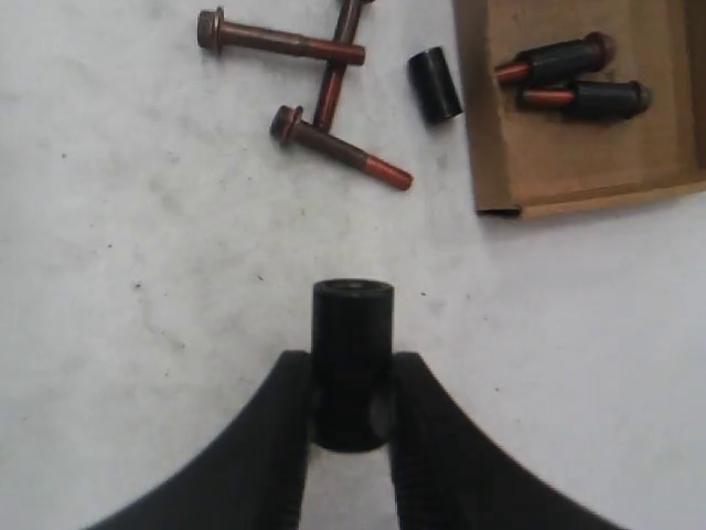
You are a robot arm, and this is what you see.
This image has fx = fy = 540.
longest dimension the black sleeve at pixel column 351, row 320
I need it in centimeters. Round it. 4 cm
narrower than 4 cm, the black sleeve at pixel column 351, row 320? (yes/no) yes
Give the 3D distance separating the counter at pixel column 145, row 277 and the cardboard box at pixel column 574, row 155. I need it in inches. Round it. 9 in
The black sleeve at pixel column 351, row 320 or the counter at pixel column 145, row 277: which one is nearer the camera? the black sleeve
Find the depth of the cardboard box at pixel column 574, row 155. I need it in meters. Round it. 0.30 m
